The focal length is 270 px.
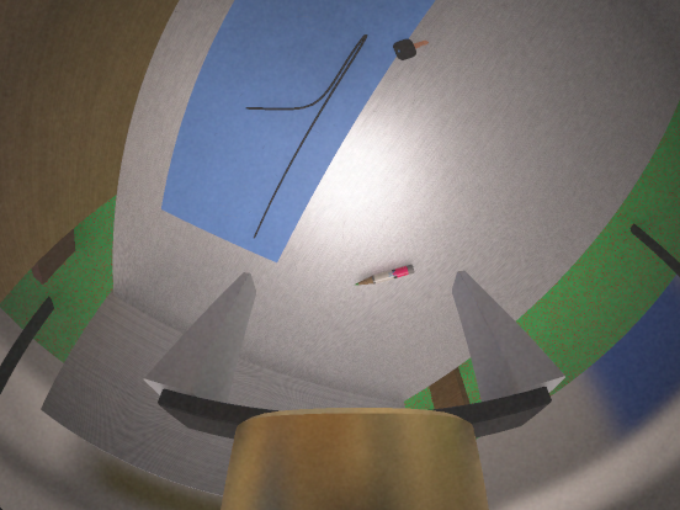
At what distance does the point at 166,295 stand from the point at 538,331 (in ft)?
7.874

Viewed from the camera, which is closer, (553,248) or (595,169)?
(595,169)

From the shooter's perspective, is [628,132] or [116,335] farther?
[116,335]

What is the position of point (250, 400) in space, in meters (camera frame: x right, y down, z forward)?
(-0.203, 0.330, 0.536)

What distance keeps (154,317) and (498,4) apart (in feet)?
2.821

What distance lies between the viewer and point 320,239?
41.3 centimetres

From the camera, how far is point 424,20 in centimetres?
23.2

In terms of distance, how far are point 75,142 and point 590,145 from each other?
3.495 feet

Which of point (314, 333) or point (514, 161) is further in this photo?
point (314, 333)

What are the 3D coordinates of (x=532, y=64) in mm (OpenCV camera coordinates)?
(270, -264, 247)

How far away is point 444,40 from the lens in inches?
9.65

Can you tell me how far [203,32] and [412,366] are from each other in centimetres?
77.2

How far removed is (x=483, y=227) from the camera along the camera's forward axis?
0.403m

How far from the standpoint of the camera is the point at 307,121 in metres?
0.311

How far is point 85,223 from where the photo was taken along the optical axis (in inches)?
44.11

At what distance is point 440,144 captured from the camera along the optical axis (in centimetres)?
32.8

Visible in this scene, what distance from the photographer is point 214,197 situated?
36.8cm

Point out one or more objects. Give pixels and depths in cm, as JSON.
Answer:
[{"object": "marker", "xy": [388, 275], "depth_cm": 43.8}, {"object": "key", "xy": [407, 48], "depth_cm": 25.3}]
